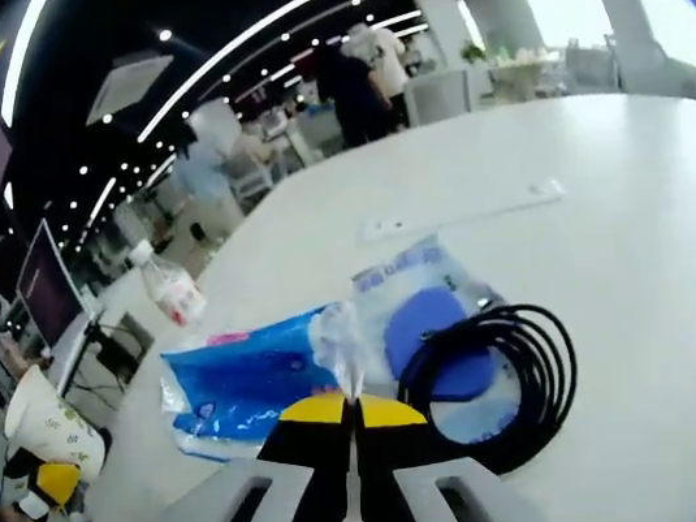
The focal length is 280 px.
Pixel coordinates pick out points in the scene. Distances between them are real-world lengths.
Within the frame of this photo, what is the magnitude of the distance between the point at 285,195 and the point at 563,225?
72.3 centimetres

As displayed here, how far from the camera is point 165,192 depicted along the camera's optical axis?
13.572 ft

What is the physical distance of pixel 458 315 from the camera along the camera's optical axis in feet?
0.67

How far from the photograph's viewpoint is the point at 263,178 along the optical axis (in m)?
2.68

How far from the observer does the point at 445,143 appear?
568 millimetres

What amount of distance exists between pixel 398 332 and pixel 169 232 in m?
5.42

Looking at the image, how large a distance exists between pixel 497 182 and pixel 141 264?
0.49 meters

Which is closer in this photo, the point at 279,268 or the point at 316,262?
the point at 316,262

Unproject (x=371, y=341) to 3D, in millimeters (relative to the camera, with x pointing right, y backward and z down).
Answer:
(20, -225, 68)

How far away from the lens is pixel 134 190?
152.45 inches

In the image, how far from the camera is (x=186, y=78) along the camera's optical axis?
10.318 feet

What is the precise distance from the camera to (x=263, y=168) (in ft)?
8.70

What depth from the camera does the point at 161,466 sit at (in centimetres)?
20.1

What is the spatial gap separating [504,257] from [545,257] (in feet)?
0.14

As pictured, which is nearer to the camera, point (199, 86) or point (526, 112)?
point (526, 112)

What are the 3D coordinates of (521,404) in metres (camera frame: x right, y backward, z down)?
(0.102, -0.122, 0.083)

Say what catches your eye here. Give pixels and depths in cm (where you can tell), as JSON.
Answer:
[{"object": "thin white strip", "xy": [465, 210], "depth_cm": 33.2}, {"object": "coiled black cable", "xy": [510, 375]}, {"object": "white table", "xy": [632, 227]}, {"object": "paper cup", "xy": [53, 426]}, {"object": "water bottle", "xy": [169, 290]}, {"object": "blue packet", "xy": [242, 380]}]

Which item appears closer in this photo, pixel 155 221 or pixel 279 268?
pixel 279 268
